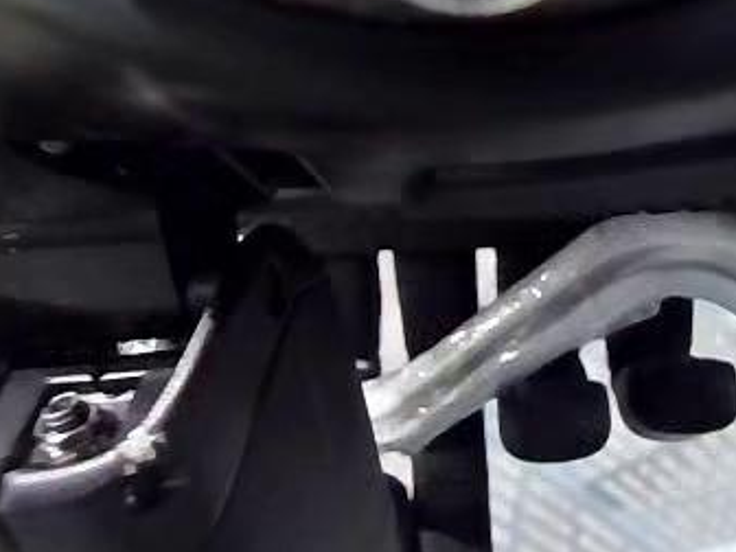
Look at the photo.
### So how far away from us is pixel (660, 25) in this picture? In m, please. Tell me briefly.
Roughly 0.049 meters.

### Say the depth of pixel (658, 235). In m, please. Tell me briefly.
Roughly 0.077 meters from the viewpoint.

### How far do you reckon pixel (329, 237) is from pixel (465, 443)? In m, please. Answer in a sentence.
It's about 0.050 meters.

### Let me know the depth of pixel (360, 461). In m, please. Tell me briefly.
About 0.077 meters from the camera.

### farther from camera: pixel (393, 391) or pixel (669, 474)? Answer in a sentence.
Pixel (669, 474) is further away.

